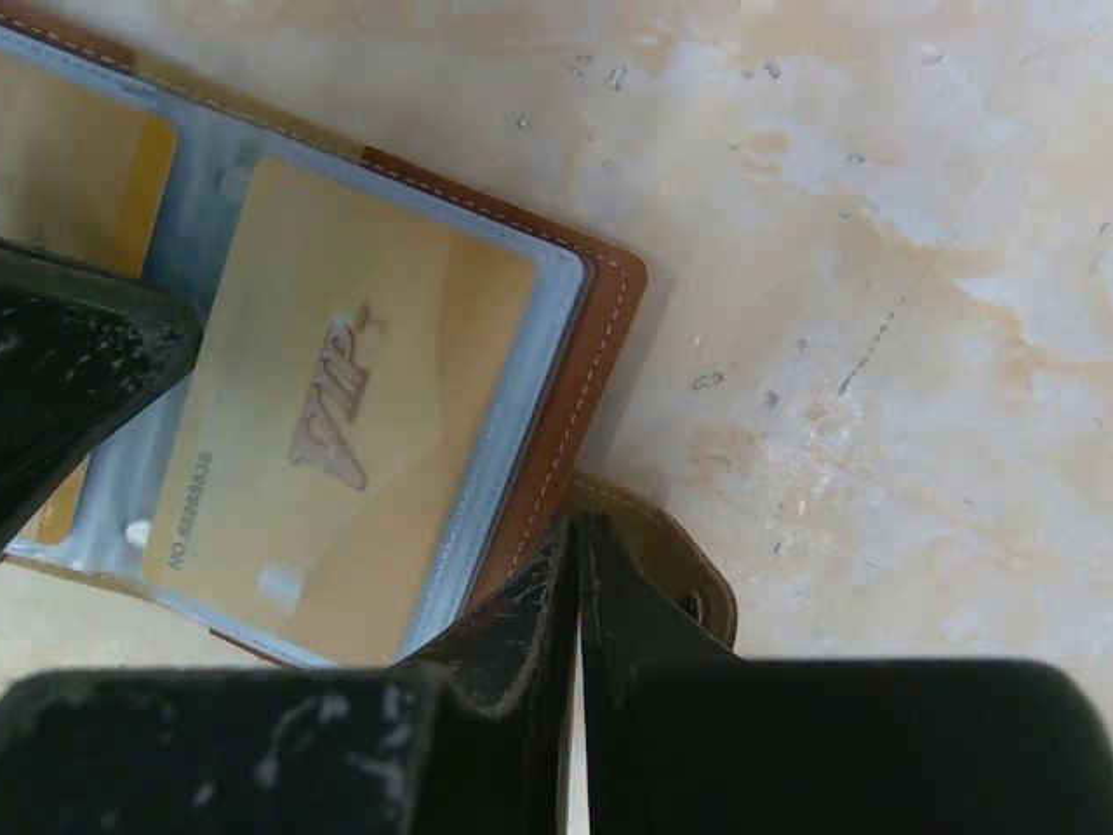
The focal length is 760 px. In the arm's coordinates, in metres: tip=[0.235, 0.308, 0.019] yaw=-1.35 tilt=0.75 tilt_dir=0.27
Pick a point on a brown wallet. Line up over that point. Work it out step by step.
Brown wallet: pixel (553, 491)
Going straight down, the gripper lands at: (583, 520)
Error right in the image: about -0.006 m
Error up in the image: about 0.007 m
Image right, in the arm's axes = (cos(yaw), sin(yaw)) = (cos(-1.35), sin(-1.35)) = (0.219, -0.976)
Image up, in the arm's axes = (-sin(yaw), cos(yaw)) = (0.976, 0.219)
Move = error right * image right + error up * image up = -0.006 * (0.219, -0.976) + 0.007 * (0.976, 0.219) = (0.006, 0.007) m
Goal = tip + move = (0.235, 0.308) + (0.006, 0.007) = (0.241, 0.315) m
Length of the move = sqrt(0.006^2 + 0.007^2) = 0.009 m
Already lined up (within 0.02 m)? 0.009 < 0.02, so yes
